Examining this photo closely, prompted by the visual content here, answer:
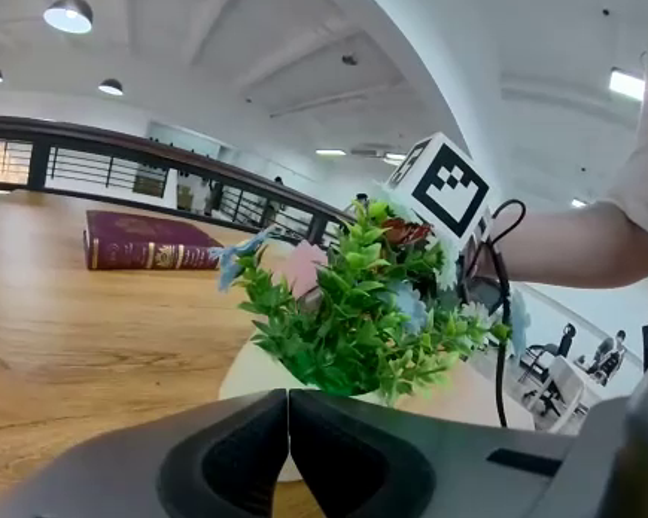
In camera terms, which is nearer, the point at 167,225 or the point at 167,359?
the point at 167,359

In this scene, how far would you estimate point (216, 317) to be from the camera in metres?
0.242

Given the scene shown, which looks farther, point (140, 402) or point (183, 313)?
point (183, 313)

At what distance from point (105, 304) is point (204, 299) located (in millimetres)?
124

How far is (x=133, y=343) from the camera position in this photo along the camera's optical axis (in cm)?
14.5

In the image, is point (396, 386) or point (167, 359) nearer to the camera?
point (396, 386)

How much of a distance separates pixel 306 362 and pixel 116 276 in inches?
10.90

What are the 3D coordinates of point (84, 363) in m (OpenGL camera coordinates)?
(-0.176, -0.076, -0.099)

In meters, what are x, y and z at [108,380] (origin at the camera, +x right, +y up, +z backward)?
(-0.153, -0.086, -0.102)

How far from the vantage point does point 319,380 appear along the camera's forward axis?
114 mm

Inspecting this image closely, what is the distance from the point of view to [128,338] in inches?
5.76

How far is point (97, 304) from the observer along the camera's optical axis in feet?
0.519

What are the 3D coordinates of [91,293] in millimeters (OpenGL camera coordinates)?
(-249, -32, -165)

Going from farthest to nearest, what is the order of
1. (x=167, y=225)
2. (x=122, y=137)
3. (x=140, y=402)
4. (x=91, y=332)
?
(x=122, y=137)
(x=167, y=225)
(x=91, y=332)
(x=140, y=402)

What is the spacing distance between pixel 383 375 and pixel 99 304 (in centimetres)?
27.0

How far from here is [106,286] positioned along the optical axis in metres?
0.188

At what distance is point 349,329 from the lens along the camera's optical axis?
0.370 ft

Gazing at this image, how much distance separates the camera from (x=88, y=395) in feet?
0.273

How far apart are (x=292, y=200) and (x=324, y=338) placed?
967 millimetres

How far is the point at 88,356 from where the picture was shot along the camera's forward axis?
10.7 centimetres

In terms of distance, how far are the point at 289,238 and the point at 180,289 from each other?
886 millimetres

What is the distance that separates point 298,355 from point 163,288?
0.236 m

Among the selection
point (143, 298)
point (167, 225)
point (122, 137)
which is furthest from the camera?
point (122, 137)
